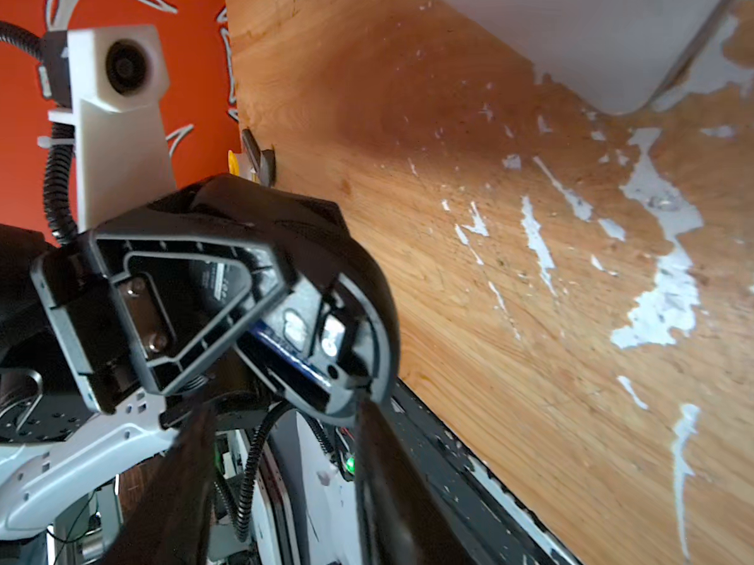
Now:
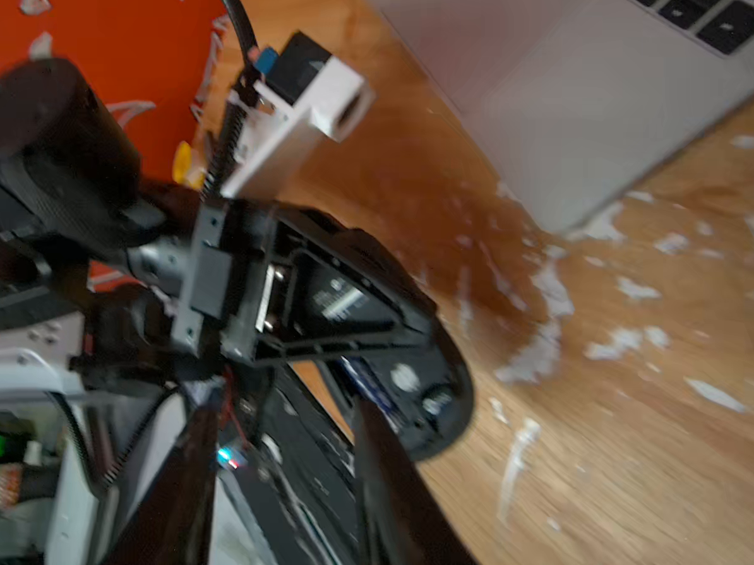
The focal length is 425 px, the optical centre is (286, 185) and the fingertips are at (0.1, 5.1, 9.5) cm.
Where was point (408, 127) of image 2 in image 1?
[407, 37]
